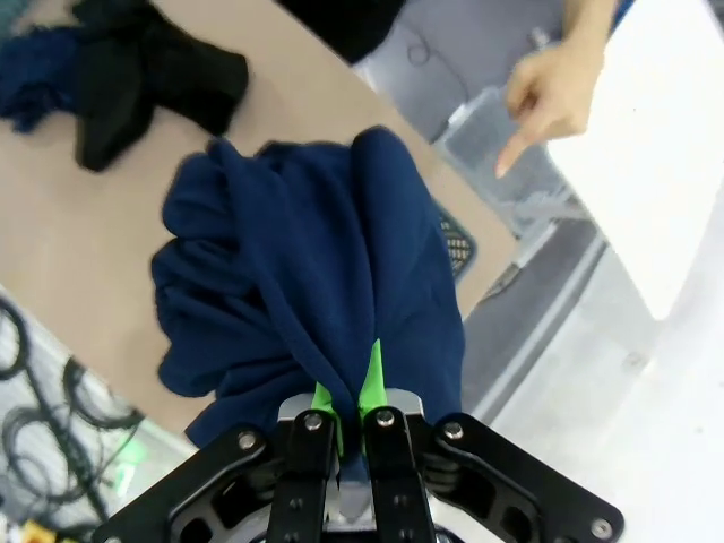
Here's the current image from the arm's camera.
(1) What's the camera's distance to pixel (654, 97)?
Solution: Approx. 76.0 cm
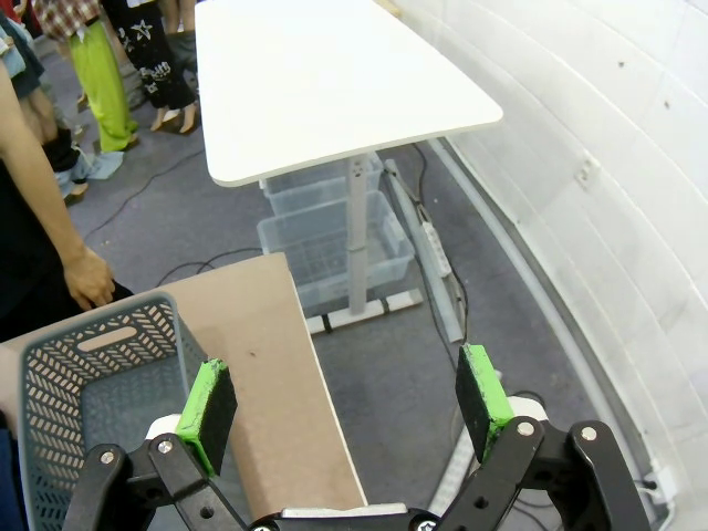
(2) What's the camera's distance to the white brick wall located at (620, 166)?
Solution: Approx. 95.9 cm
